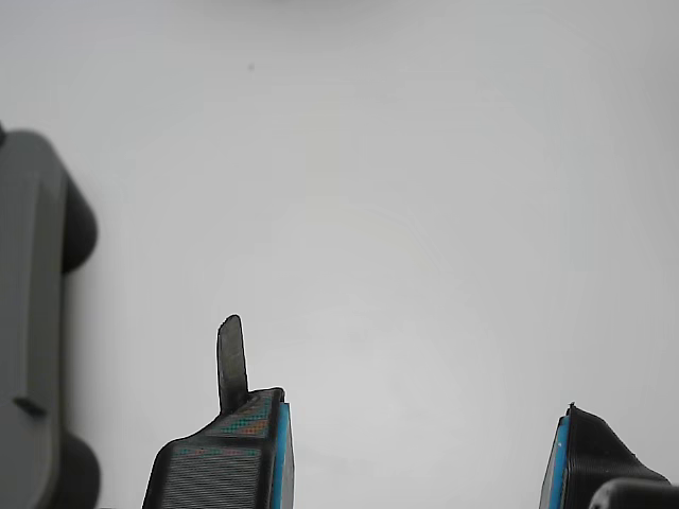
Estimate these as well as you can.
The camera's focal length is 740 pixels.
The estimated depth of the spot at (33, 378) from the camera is 22.0 cm.
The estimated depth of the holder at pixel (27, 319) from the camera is 22.6 cm.
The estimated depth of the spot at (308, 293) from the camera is 30.7 cm.
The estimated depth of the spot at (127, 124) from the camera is 35.0 cm.
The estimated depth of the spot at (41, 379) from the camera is 22.8 cm.
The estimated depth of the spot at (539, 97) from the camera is 34.8 cm.
